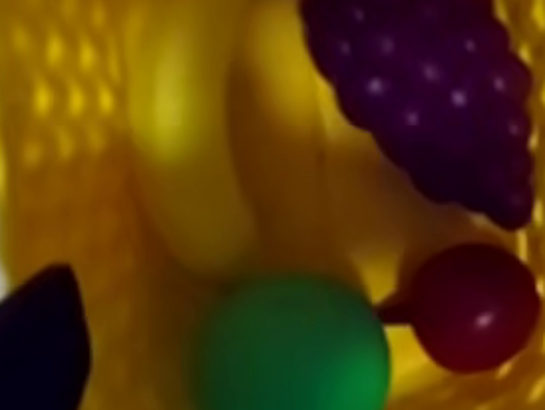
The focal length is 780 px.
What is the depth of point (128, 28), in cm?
22.5
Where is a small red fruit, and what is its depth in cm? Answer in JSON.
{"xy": [478, 305], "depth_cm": 24.4}
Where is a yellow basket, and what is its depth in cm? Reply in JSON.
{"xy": [50, 4], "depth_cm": 18.3}
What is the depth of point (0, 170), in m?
0.154
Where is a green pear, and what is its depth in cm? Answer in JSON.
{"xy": [289, 377], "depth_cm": 21.3}
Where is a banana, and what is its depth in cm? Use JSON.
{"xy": [193, 124], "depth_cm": 23.1}
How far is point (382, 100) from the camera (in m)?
0.244
